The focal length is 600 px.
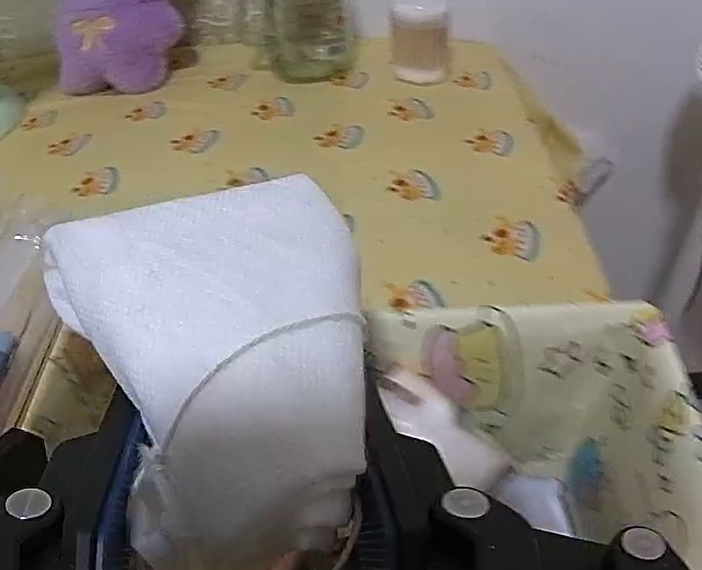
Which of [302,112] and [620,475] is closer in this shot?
[620,475]

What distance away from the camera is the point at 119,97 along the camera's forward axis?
0.539 meters

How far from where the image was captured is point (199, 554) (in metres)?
0.086

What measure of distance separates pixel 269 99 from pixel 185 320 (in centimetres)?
45.6

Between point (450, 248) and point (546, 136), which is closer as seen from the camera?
point (450, 248)

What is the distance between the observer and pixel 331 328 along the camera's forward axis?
101 millimetres

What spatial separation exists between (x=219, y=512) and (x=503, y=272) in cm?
28.5

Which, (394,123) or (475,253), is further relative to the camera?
(394,123)

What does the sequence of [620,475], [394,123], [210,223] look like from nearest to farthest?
[210,223] → [620,475] → [394,123]

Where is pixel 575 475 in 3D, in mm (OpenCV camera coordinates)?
(90, 75, 218)

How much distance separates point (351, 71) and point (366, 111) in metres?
0.084

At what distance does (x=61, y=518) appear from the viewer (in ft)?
0.234

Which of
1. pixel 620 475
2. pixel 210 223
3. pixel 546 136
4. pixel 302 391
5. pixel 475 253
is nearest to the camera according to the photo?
pixel 302 391

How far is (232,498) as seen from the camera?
83mm

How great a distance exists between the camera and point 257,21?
0.609m

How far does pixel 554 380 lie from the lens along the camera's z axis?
0.198 meters

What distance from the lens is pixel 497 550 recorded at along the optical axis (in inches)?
2.86

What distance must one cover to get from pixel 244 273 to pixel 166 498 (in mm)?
42

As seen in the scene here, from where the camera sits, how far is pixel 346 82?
0.539 metres

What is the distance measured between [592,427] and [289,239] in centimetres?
15.1

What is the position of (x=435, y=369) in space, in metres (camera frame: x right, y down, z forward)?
(0.027, 0.027, 0.193)

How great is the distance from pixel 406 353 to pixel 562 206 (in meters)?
0.249

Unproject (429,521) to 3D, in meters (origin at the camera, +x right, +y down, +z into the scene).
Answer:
(0.012, 0.033, 0.080)
